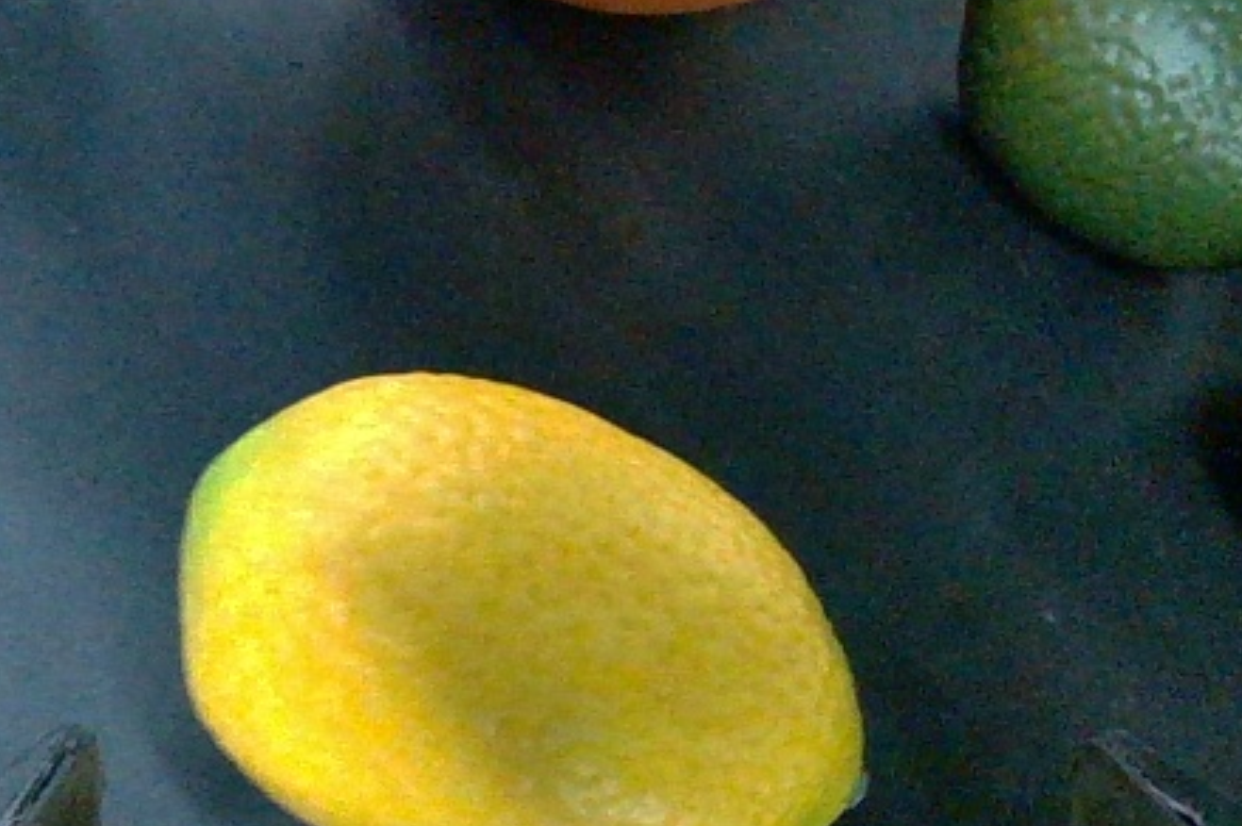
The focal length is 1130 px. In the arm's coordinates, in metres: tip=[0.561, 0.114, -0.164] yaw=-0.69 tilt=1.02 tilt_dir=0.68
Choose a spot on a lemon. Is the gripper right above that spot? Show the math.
Lemon: at (513, 646)
Going straight down, the gripper lands at: (525, 797)
Error right in the picture ~ -0.003 m
Error up in the picture ~ 0.014 m
Picture right, in the arm's axes = (cos(yaw), sin(yaw)) = (cos(-0.69), sin(-0.69)) = (0.771, -0.637)
Picture up, in the arm's axes = (-sin(yaw), cos(yaw)) = (0.637, 0.771)
Move = error right * picture right + error up * picture up = -0.003 * (0.771, -0.637) + 0.014 * (0.637, 0.771) = (0.007, 0.013) m
New position = tip + move = (0.561, 0.114) + (0.007, 0.013) = (0.568, 0.127) m
Distance to move = sqrt(0.007**2 + 0.013**2) = 0.015 m
Lined up (within 0.02 m)? 0.015 < 0.02, so yes
